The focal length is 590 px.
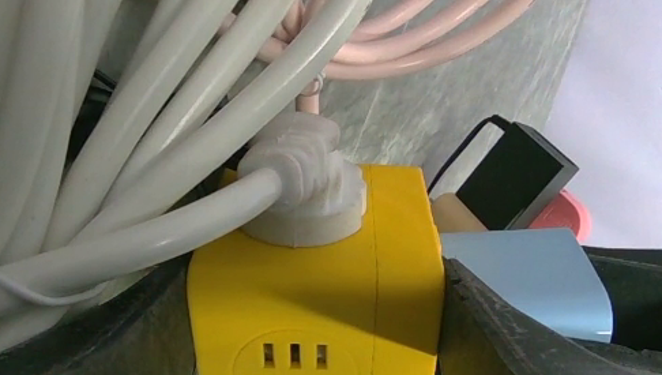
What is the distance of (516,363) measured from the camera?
0.082 m

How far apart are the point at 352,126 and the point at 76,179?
154 millimetres

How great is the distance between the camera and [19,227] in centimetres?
9.5

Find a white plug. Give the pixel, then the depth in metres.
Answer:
[308, 187], 0.125 metres

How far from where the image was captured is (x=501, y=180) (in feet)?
0.955

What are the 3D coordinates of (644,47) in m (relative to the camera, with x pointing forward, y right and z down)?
(0.618, 0.335, -0.150)

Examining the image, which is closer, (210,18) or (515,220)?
(210,18)

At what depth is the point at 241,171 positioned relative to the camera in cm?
12.2

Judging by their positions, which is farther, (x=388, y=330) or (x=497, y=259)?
(x=497, y=259)

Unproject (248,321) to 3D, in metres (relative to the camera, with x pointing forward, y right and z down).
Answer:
(0.131, -0.018, 0.030)

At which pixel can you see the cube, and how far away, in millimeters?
(315,318), 132 millimeters

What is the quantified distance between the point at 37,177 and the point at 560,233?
0.142 meters

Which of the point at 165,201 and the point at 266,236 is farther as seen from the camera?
the point at 266,236

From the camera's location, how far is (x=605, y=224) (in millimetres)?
708

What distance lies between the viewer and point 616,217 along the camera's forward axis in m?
0.697

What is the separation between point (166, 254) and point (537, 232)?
0.118 meters

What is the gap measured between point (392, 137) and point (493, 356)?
201mm

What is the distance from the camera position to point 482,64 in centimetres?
36.1

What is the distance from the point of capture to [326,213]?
13.3 centimetres
